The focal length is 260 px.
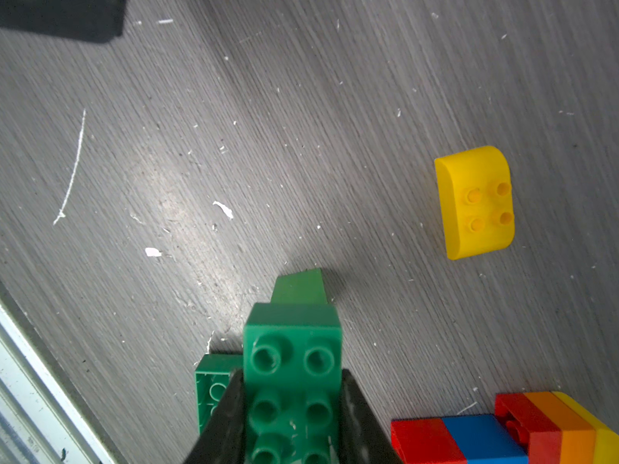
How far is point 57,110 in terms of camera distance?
0.163 m

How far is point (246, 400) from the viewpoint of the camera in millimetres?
80

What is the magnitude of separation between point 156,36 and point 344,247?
0.172 metres

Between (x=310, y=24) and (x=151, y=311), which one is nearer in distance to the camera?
(x=310, y=24)

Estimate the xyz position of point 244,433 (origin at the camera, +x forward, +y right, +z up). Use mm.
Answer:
(82, -21, -60)

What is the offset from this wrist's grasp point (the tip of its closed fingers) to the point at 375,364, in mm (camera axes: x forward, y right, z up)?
(96, 52, -38)

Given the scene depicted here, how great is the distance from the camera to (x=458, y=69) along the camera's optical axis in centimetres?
16.2

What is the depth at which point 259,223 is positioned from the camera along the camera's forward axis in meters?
0.175

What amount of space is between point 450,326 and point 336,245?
0.097 m

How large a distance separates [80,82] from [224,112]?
9.6 cm

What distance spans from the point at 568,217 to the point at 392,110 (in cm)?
13.1

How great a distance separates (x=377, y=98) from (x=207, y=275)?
156 mm

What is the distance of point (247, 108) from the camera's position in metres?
0.164

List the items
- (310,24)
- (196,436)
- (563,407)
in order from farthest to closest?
(196,436)
(563,407)
(310,24)

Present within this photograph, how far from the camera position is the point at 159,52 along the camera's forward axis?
15.8cm

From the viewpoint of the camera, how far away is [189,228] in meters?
0.175

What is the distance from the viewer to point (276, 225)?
17.5 cm

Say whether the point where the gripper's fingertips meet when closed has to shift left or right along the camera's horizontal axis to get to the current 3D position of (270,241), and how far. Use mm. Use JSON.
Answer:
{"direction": "left", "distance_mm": 23}

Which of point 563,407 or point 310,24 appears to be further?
point 563,407

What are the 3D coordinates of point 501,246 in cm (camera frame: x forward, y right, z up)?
(16.1, 11.4, -0.8)

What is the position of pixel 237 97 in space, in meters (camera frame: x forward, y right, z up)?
(0.163, -0.046, 0.079)

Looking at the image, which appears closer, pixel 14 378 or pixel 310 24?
pixel 310 24

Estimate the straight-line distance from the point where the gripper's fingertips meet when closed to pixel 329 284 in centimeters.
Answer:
9.0

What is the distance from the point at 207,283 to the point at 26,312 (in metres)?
0.143

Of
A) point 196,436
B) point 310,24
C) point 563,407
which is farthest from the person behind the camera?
point 196,436

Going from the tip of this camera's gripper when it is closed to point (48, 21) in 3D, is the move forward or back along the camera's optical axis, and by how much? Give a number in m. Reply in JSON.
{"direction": "back", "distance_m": 0.039}

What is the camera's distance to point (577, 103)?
0.166 m
